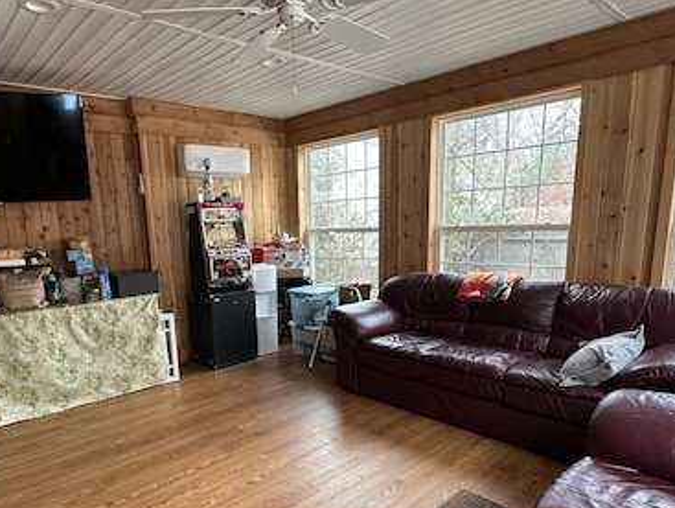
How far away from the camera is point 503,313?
3.62 metres

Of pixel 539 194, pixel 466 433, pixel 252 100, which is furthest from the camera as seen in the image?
pixel 252 100

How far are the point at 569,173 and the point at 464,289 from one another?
109cm

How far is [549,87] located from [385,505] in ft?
10.1

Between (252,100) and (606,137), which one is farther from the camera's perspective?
(252,100)

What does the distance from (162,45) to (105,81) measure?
96 centimetres

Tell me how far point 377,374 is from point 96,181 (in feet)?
9.75

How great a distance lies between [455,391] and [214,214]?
110 inches

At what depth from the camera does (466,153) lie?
4310 mm

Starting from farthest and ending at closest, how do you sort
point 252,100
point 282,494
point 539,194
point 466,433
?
1. point 252,100
2. point 539,194
3. point 466,433
4. point 282,494

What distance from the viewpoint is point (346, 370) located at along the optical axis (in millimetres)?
3740

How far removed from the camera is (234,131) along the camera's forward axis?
5.06 m

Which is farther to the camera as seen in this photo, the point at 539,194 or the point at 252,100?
the point at 252,100

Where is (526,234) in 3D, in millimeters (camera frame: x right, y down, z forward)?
(1449, -104, 3991)

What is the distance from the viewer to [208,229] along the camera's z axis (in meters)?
4.55

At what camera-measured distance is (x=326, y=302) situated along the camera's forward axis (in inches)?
185

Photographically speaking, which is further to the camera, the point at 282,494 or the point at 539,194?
the point at 539,194

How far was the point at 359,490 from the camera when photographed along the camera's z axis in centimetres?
231

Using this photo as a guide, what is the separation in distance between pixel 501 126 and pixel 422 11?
146 centimetres

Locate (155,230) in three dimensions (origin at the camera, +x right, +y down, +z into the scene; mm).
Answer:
(-1777, -201, 4366)

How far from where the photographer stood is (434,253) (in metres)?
4.44

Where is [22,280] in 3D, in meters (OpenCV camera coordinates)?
(-2.35, 0.20, 3.18)

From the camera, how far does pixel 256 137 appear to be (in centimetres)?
527
